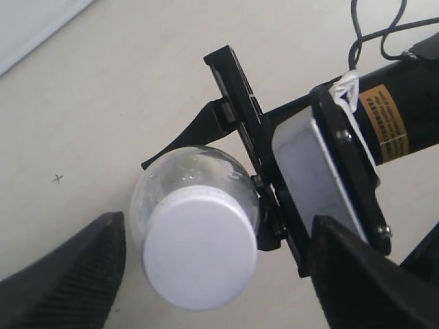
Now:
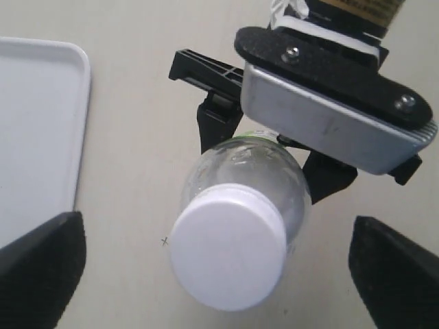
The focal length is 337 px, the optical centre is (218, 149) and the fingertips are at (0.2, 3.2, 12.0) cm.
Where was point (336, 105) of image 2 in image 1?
[346, 197]
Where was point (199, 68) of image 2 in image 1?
[235, 74]
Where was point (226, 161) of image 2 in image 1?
[220, 172]
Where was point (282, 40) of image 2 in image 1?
[344, 120]
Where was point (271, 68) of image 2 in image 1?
[326, 134]
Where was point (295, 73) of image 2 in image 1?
[340, 153]
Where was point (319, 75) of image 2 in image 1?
[351, 166]
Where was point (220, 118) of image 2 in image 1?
[219, 124]
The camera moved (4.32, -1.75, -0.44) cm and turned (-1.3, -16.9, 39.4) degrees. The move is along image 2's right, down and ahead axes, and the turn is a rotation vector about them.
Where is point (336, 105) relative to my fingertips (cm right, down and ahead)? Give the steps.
Match in image 1: (346, 197)
Lens distortion: small
Corrected for the turn = (346, 197) rotated by (1.3, 16.9, -39.4) degrees = (469, 52)
Parallax in x = 469 - 336 = 133 px
Pixels from centre = 469 - 218 = 251 px
Depth = (focal length * move right - pixels from centre * move ahead) / parallax = (337 * 4.32 - 251 * (-0.44)) / 133 = (1455.84 - (-110.44)) / 133 = 1566.28 / 133 = 11.8 cm
Right of the camera = (x - centre x) * depth / focal length = (336 - 218) * 11.8 / 337 = 4.1 cm
Down from the camera = (y - centre y) * depth / focal length = (105 - 149) * 11.8 / 337 = -1.5 cm
Offset = (right, down, depth) - fingertips = (4.1, -1.5, 11.8) - (0.2, 3.2, 12.0) = (3.9, -4.7, -0.2) cm
Is that point where the fingertips would close? no
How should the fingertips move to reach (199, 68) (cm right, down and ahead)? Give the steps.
Match in image 1: (235, 74)
Lens distortion: small
Corrected for the turn = (235, 74) rotated by (1.3, 16.9, -39.4) degrees = (273, 36)
Parallax in x = 273 - 199 = 74 px
Pixels from centre = 273 - 218 = 55 px
Depth = (focal length * move right - pixels from centre * move ahead) / parallax = (337 * 4.32 - 55 * (-0.44)) / 74 = (1455.84 - (-24.2)) / 74 = 1480.04 / 74 = 20.0 cm
Right of the camera = (x - centre x) * depth / focal length = (199 - 218) * 20.0 / 337 = -1.1 cm
Down from the camera = (y - centre y) * depth / focal length = (68 - 149) * 20.0 / 337 = -4.8 cm
Offset = (right, down, depth) - fingertips = (-1.1, -4.8, 20.0) - (0.2, 3.2, 12.0) = (-1.3, -8.0, 8.0) cm
Is that point where the fingertips would close? no
